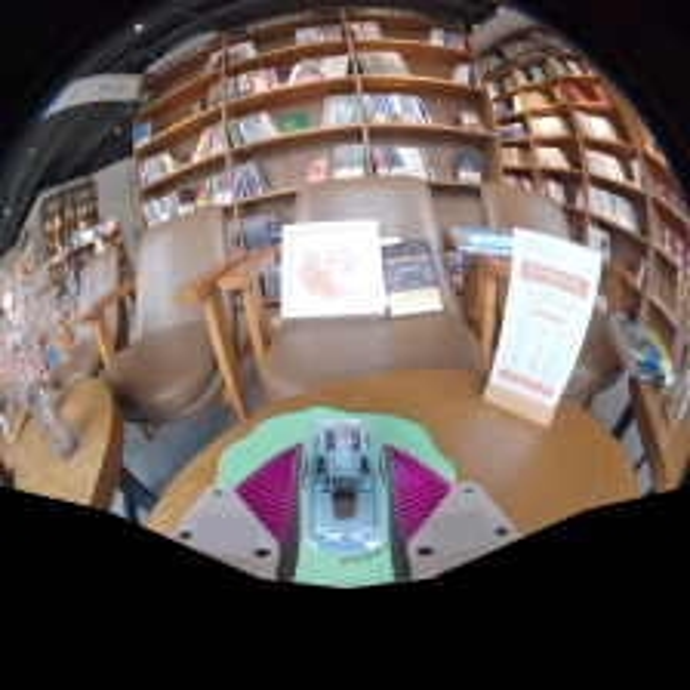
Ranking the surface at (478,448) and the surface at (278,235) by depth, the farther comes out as the surface at (278,235).
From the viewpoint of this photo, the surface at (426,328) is 26.0 in away.
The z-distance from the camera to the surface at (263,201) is 67.8 in.
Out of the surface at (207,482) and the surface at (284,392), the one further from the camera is the surface at (284,392).
